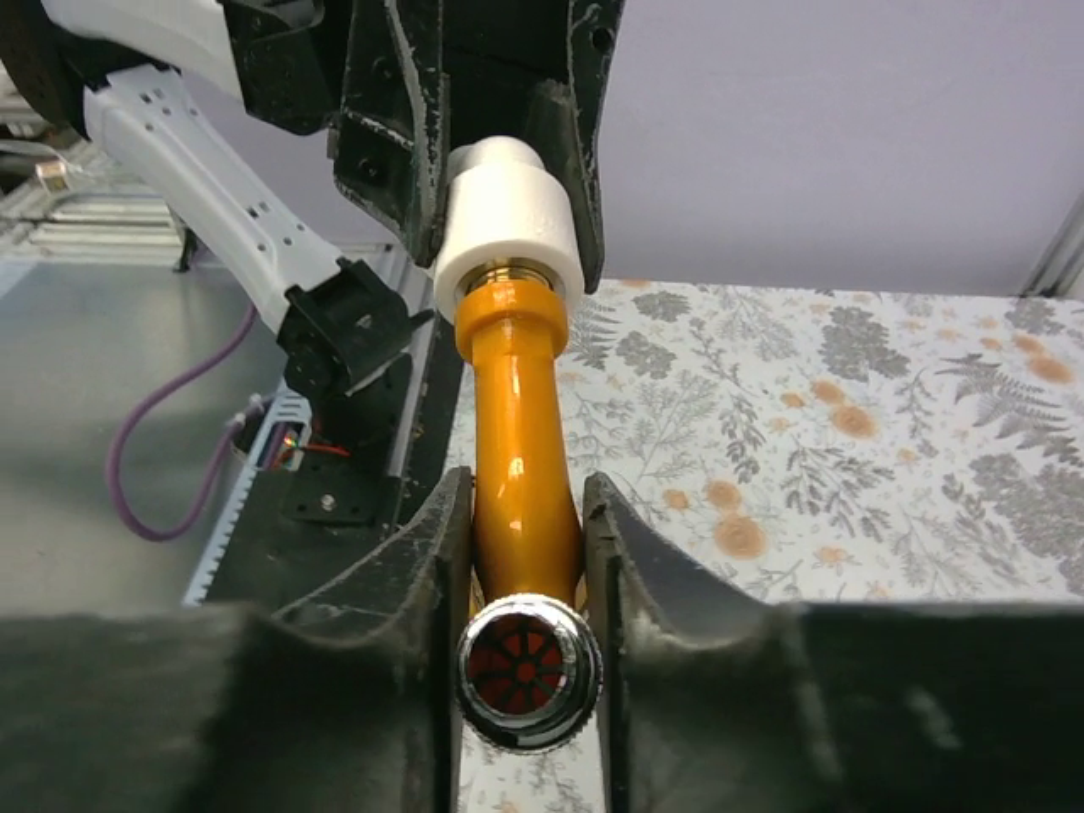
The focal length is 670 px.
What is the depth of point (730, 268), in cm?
81.0
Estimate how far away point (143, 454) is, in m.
0.54
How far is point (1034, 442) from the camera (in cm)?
57.7
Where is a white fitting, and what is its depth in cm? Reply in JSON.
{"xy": [510, 210], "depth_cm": 15.7}
